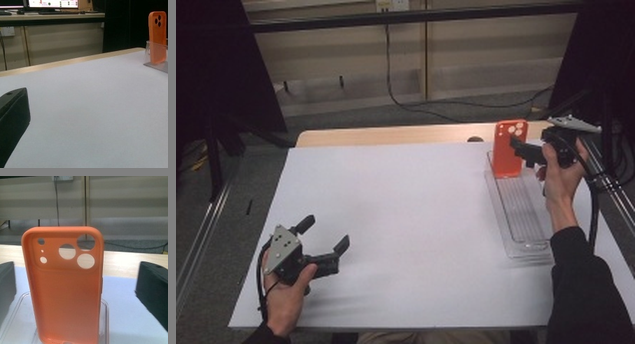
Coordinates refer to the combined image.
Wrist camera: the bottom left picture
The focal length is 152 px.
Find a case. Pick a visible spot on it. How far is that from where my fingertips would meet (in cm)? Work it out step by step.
Where the fingertips would meet: pixel (74, 271), depth ≈ 11.2 cm
Case: pixel (66, 289), depth ≈ 16.3 cm
Ahead = object depth - fingertip depth = 16.3 - 11.2 = 5.1 cm
Right of the fingertips ≈ -0.4 cm
Down from the fingertips ≈ 2.3 cm
Straight-line distance = sqrt(ahead^2 + right^2 + down^2) = sqrt(5.1^2 + (-0.4)^2 + 2.3^2) = 5.6 cm
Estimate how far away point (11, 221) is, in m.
2.121
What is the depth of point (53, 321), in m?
0.186
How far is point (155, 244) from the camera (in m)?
1.465
